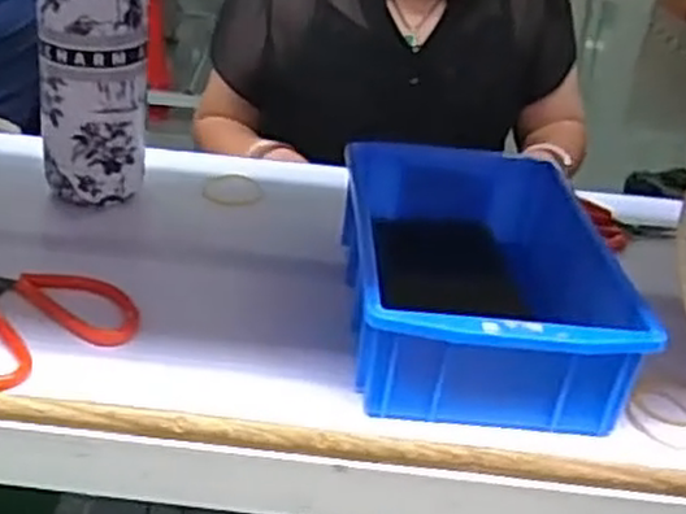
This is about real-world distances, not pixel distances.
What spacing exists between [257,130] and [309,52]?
11.2 cm

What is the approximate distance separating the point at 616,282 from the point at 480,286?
0.091m

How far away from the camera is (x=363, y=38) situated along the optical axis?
1.061m

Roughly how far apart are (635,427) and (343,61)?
702 mm

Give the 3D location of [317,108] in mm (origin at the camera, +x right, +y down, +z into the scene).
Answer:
(-31, -179, 1081)

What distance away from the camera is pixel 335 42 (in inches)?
41.89

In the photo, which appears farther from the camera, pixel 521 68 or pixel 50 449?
pixel 521 68

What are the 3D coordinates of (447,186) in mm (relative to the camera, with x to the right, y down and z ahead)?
(65, -45, 578)

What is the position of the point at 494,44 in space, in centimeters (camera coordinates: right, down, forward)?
(17.9, -25.4, 109.2)

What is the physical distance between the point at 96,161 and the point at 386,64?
57.3cm

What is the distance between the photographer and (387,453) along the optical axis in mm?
426

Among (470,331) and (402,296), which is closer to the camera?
(470,331)

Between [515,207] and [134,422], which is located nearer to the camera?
[134,422]

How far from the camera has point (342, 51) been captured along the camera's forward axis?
3.499 feet

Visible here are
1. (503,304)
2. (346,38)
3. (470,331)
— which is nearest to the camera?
(470,331)

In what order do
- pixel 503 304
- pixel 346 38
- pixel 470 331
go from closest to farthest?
pixel 470 331 < pixel 503 304 < pixel 346 38

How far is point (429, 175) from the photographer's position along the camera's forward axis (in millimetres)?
578

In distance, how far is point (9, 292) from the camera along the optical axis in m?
0.476

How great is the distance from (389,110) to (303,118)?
0.336 feet

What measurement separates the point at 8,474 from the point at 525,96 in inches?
34.78

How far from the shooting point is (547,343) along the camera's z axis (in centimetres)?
40.3

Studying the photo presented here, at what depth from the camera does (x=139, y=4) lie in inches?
20.58

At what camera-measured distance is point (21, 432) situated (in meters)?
0.417
